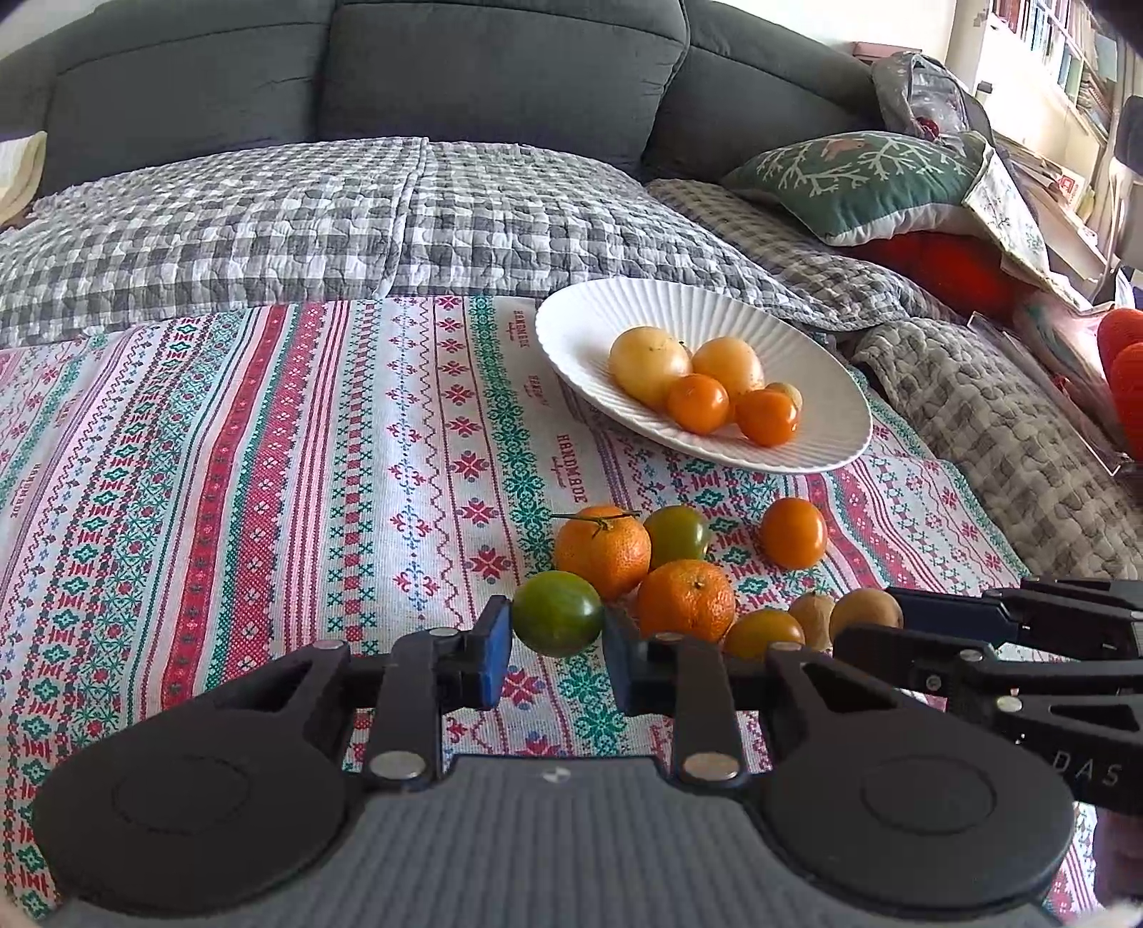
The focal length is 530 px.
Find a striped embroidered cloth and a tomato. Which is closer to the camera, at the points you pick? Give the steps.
Striped embroidered cloth: at (286, 465), depth ≈ 22.7 cm
Tomato: at (558, 612), depth ≈ 14.6 cm
Comparison: 14.6 < 22.7
Answer: tomato
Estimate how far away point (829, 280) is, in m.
0.462
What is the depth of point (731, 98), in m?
0.722
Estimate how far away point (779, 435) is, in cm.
26.1
